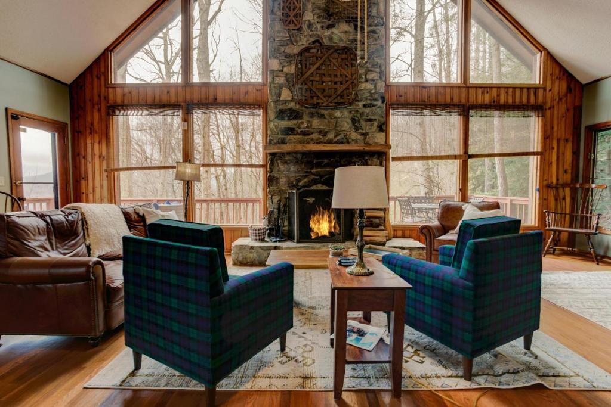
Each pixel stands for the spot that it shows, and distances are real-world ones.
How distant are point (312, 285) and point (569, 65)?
5215 millimetres

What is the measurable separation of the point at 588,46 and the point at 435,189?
2760 millimetres

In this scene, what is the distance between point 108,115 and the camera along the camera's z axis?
488 cm

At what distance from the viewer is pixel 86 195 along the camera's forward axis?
4910 mm

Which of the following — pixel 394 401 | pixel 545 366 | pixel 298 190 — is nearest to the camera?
pixel 394 401

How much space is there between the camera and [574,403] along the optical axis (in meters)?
1.57

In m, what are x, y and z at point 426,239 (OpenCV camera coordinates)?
(1.52, 0.45, 3.83)

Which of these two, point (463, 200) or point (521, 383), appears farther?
point (463, 200)

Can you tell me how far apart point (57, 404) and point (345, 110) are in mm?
4165

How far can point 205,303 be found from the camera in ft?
4.55

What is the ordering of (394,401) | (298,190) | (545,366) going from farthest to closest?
(298,190) → (545,366) → (394,401)

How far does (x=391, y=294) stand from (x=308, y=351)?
0.81 meters

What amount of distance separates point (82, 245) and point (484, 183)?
210 inches

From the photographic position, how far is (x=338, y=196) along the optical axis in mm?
1701

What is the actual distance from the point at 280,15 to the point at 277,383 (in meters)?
4.57

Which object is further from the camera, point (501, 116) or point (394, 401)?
point (501, 116)

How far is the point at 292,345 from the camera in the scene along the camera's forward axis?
82.9 inches

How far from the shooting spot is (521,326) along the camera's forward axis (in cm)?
187

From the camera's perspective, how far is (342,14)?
439 cm

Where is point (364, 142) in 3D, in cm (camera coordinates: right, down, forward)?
(85, -89, 445)

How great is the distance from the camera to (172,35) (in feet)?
16.1

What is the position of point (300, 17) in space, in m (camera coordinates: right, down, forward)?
(-0.07, -2.67, 4.40)

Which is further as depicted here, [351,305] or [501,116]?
[501,116]
